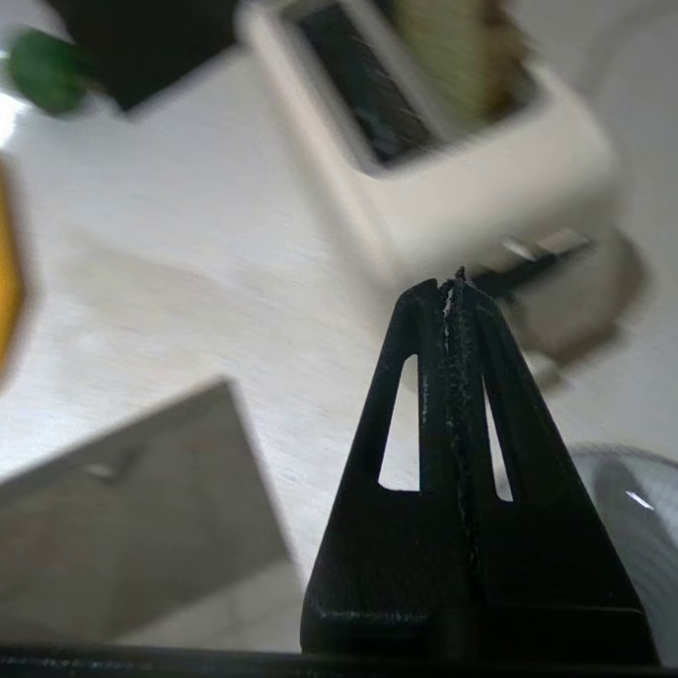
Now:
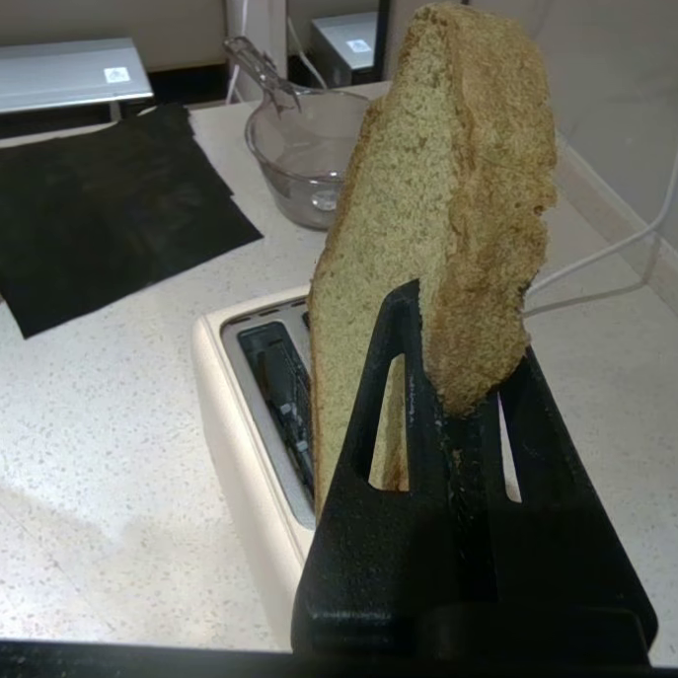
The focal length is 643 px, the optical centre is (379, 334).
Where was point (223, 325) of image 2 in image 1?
[281, 15]
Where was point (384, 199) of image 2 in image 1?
out of view
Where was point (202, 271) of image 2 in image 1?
hidden
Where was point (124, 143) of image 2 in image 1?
out of view
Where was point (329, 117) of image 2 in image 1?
out of view
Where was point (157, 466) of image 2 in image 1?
[259, 218]
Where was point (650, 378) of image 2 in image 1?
out of view
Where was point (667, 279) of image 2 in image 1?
out of view
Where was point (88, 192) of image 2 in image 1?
out of view
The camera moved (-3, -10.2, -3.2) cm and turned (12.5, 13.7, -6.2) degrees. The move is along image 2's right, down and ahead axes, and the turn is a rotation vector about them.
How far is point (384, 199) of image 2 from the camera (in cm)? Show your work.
Match in image 1: out of view, so can't triangulate
Estimated depth ≈ 12.9 cm
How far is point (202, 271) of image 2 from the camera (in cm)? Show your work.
Match in image 1: hidden, so can't triangulate
Estimated depth ≈ 63.7 cm
